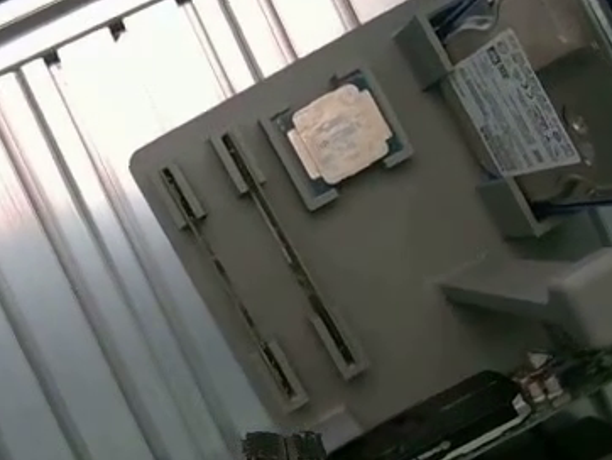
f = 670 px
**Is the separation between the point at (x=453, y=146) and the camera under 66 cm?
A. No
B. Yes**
B. Yes

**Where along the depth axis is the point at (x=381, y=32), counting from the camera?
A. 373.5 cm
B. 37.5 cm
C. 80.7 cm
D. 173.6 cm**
B. 37.5 cm

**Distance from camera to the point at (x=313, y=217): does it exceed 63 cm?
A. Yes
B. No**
B. No

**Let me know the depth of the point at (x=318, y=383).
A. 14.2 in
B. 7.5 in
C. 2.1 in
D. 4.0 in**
A. 14.2 in

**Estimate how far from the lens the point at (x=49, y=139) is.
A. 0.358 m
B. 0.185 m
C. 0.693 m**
A. 0.358 m

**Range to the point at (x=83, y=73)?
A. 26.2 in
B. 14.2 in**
B. 14.2 in

